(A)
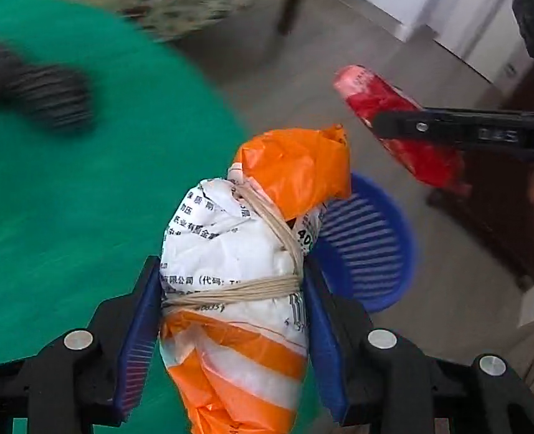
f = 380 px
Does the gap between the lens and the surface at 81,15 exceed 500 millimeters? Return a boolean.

false

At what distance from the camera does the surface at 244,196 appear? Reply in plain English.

118 millimeters.

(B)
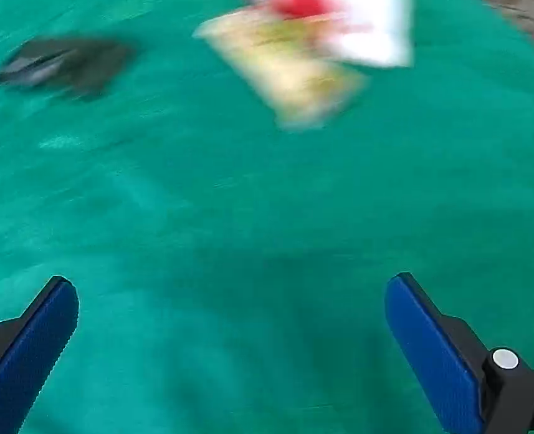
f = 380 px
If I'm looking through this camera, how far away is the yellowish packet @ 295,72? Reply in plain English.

Roughly 179 millimeters from the viewpoint.

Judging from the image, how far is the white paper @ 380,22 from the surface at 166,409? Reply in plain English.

Just about 234 millimeters.

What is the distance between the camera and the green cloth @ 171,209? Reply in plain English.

I'd say 152 millimeters.

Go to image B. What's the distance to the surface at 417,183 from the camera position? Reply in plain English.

168 millimeters, roughly.

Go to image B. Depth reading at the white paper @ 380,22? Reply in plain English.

210 millimeters.

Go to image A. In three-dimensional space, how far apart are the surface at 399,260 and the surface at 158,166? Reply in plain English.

Estimated: 477 millimeters.

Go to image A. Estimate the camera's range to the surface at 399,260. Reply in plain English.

I'd say 609 millimeters.

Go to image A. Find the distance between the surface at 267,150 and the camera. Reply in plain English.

It's roughly 128 millimeters from the lens.

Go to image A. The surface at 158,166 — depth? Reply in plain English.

I'd say 250 millimeters.

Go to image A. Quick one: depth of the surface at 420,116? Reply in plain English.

It's about 195 millimeters away.

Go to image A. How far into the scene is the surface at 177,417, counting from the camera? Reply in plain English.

Approximately 169 millimeters.

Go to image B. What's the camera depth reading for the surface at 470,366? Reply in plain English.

I'd say 71 millimeters.

